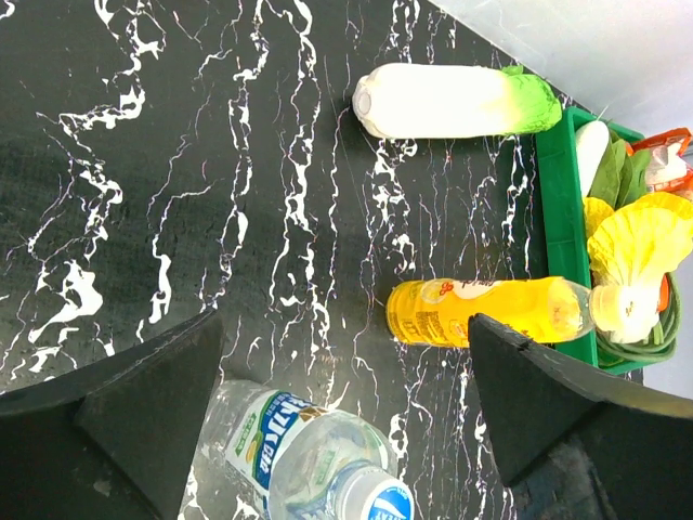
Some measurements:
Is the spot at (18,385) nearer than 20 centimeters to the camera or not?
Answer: no
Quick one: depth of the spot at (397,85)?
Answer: 39.9 centimeters
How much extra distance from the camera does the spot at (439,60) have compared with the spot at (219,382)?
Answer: 18.9 centimeters
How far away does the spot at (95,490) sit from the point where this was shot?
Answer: 7.6 centimeters
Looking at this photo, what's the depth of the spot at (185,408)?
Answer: 11.6 centimeters
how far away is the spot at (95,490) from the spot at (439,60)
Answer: 56.4 centimeters
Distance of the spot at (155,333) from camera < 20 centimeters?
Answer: no
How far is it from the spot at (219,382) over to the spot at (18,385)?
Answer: 13.0 centimeters
